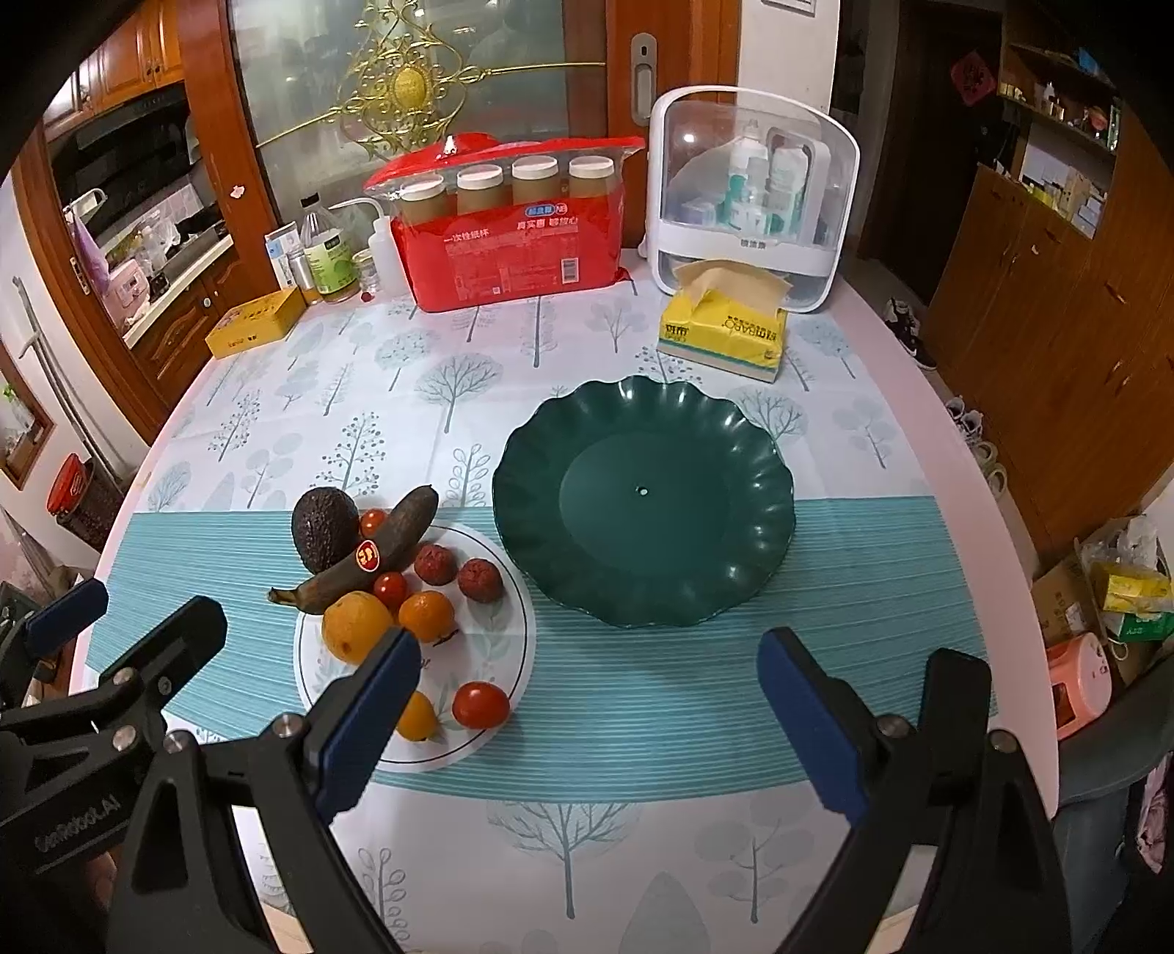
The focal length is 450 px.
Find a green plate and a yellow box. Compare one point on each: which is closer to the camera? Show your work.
Green plate: at (642, 501), depth ≈ 35.7 cm
Yellow box: at (263, 319), depth ≈ 52.6 cm
Compare the depths: 35.7 < 52.6
Answer: green plate
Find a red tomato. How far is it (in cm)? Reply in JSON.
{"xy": [478, 704], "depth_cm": 25.3}
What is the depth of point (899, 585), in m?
0.309
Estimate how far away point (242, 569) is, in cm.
33.3
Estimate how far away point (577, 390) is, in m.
0.403
